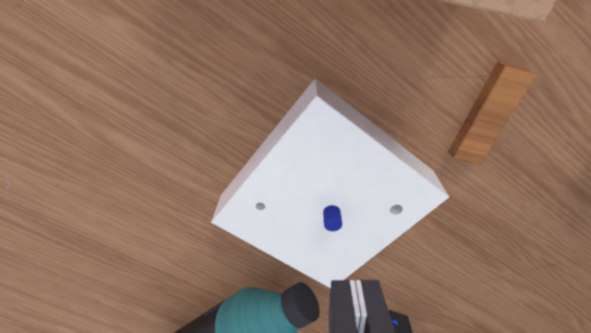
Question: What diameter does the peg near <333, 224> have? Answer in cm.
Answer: 1

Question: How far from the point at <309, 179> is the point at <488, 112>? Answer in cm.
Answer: 11

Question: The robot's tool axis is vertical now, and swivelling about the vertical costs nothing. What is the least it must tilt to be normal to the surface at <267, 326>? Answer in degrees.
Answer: 50

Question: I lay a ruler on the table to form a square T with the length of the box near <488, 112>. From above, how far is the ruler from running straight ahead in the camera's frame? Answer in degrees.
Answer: 76

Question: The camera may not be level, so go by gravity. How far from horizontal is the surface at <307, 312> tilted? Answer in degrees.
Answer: 89

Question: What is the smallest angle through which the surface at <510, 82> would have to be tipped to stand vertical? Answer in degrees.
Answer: 90

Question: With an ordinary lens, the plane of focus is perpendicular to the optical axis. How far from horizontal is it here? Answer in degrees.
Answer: 31

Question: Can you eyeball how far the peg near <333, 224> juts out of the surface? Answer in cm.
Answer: 1

